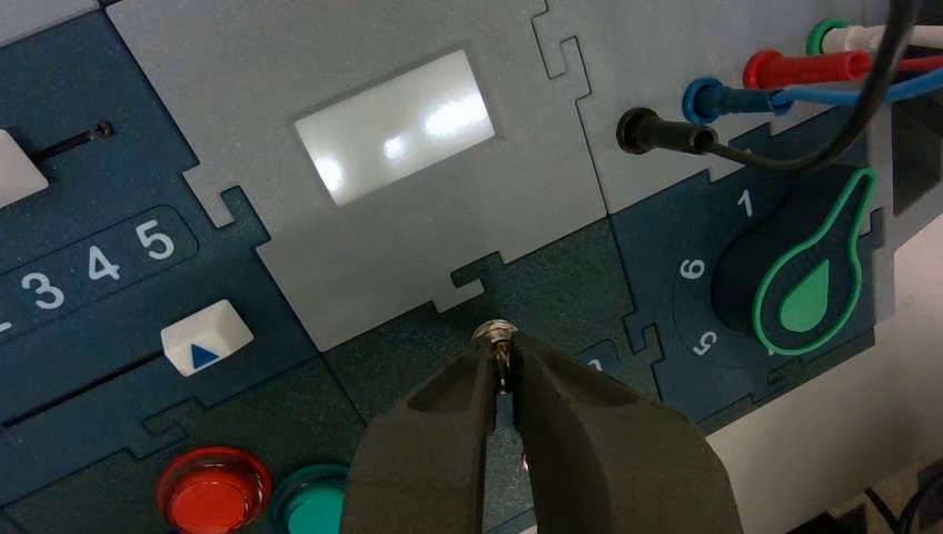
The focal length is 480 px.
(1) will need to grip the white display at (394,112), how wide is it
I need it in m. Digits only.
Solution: 0.024
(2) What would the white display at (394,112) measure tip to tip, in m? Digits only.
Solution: 0.049
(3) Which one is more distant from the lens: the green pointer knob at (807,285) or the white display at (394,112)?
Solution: green pointer knob
